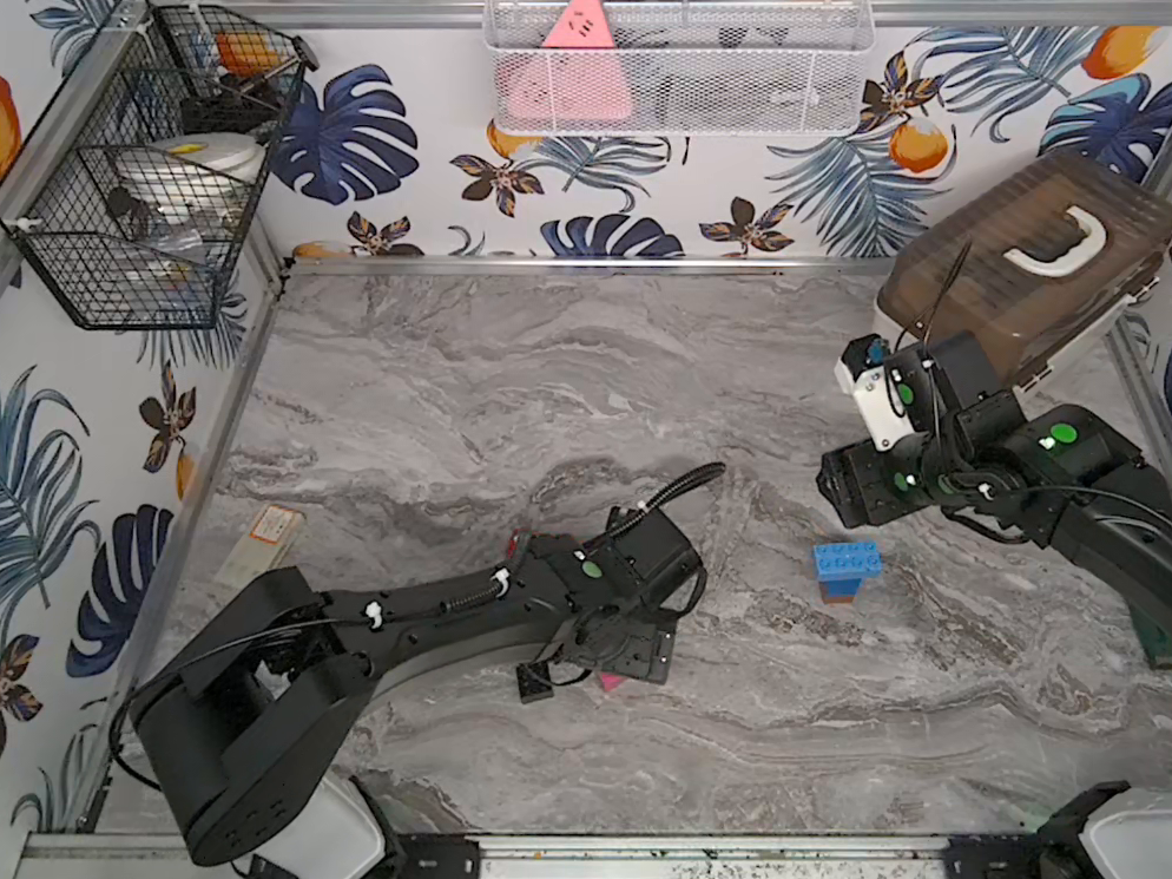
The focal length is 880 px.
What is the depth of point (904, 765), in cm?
82.9
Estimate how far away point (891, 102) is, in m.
1.08
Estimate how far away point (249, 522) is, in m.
0.97
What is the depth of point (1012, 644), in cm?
90.5
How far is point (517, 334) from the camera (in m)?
1.17
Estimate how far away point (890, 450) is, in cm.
70.7
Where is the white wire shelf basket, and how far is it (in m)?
(702, 57), 1.036 m
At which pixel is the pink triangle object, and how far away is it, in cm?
(565, 78), 89.3 cm
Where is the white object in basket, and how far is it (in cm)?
(196, 187), 82.5 cm
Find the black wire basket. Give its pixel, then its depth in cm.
(135, 202), 83.8 cm
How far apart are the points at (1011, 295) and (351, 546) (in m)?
0.76
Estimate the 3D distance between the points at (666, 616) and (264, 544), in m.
0.46
